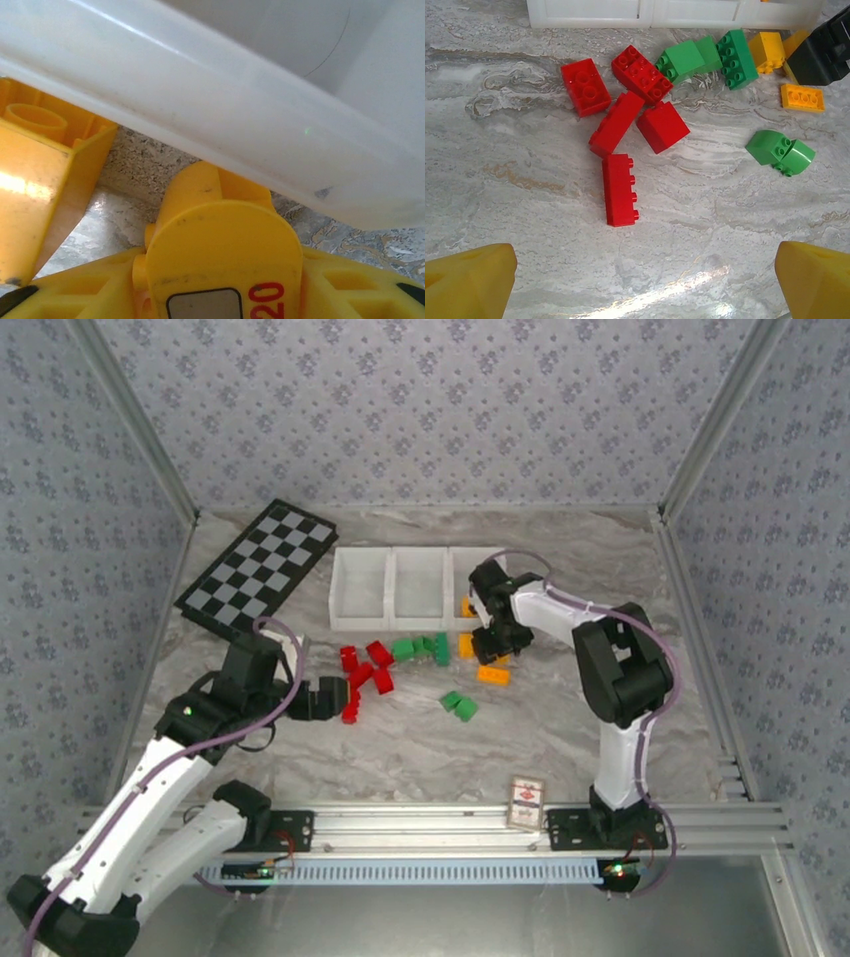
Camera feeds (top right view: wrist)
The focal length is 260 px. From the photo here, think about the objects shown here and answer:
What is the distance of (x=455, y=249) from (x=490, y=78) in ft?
0.51

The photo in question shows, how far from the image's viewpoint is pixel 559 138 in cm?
25.3

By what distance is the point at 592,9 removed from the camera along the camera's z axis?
0.25 metres

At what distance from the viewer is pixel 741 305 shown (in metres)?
0.28

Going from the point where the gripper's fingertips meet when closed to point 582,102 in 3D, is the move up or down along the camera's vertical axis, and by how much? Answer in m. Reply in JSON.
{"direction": "up", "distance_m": 0.089}

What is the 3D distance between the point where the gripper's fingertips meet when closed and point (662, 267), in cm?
18.3

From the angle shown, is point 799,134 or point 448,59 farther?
point 799,134

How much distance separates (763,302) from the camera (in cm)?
28.6

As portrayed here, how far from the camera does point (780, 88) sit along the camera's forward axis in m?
0.35

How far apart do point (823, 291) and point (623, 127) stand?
19.6 centimetres

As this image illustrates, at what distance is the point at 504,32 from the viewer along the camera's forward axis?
0.26 meters

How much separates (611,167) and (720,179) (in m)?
0.14

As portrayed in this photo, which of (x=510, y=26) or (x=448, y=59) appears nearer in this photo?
(x=448, y=59)

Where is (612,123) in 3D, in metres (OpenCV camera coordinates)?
(-0.026, -0.033, 0.240)

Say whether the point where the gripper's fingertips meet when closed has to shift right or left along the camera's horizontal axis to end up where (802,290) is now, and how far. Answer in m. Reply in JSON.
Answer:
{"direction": "right", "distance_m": 0.048}

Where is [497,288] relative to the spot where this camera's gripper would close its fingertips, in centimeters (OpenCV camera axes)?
(-4.7, 0.6, -1.0)

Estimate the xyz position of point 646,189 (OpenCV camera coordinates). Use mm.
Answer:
(5, 30, 270)

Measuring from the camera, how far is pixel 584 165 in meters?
0.26

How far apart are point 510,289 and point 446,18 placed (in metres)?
0.27

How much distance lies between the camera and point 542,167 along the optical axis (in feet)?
0.80

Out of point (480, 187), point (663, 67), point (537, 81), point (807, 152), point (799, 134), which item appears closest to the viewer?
point (480, 187)

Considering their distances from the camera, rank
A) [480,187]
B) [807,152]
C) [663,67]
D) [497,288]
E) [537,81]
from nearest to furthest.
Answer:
[497,288]
[480,187]
[537,81]
[663,67]
[807,152]

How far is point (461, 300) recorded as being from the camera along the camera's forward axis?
6.7cm

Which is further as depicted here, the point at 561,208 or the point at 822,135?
the point at 822,135

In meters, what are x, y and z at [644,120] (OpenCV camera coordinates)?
(0.004, -0.039, 0.258)

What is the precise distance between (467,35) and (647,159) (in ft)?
0.69

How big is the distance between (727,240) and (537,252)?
195mm
